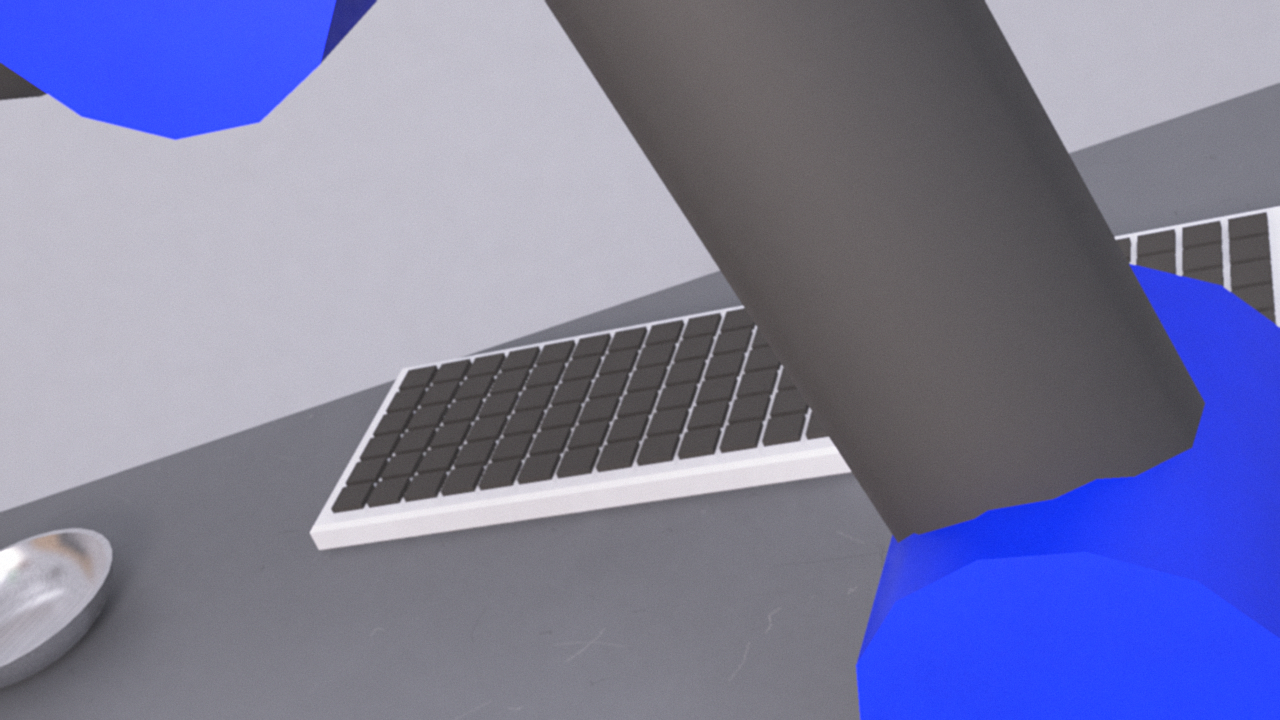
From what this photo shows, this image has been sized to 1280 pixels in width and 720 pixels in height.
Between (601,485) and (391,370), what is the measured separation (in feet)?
6.392

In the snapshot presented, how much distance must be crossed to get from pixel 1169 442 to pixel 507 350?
617 millimetres

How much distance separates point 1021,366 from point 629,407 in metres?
0.524

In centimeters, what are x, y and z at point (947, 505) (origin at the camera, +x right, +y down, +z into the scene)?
(5.6, 2.7, 34.9)

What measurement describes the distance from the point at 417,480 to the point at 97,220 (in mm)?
3014

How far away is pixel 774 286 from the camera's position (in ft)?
1.096

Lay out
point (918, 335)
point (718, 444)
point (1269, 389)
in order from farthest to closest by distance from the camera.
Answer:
point (718, 444), point (1269, 389), point (918, 335)

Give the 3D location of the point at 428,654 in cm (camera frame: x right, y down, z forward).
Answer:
(-8.6, 12.0, 77.7)

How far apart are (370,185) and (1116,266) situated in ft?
10.097

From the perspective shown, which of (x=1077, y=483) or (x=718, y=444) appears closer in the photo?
(x=1077, y=483)

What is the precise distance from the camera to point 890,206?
1.041ft

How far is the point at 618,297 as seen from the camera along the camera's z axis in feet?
8.776

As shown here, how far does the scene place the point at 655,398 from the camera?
853mm

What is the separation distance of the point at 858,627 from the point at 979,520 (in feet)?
1.180

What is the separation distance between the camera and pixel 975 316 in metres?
0.327

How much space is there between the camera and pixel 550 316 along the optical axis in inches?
106.25

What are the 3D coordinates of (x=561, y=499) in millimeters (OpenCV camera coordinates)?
(-34, 60, 821)

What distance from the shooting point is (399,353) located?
276.7 centimetres

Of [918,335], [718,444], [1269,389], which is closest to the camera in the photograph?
[918,335]

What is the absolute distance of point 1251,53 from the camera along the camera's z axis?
8.610 feet

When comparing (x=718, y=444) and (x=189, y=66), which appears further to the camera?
(x=718, y=444)

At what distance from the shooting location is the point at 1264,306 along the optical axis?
746 millimetres
